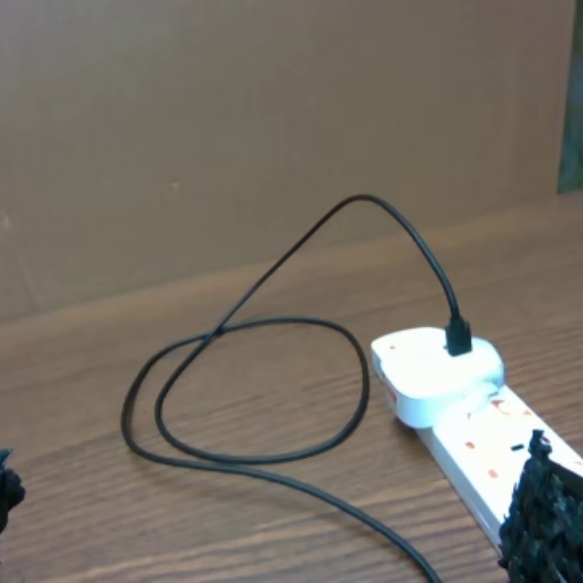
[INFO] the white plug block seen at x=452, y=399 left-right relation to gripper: right
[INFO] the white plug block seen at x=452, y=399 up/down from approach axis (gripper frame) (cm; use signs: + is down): 11
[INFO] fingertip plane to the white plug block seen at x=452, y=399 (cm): 18
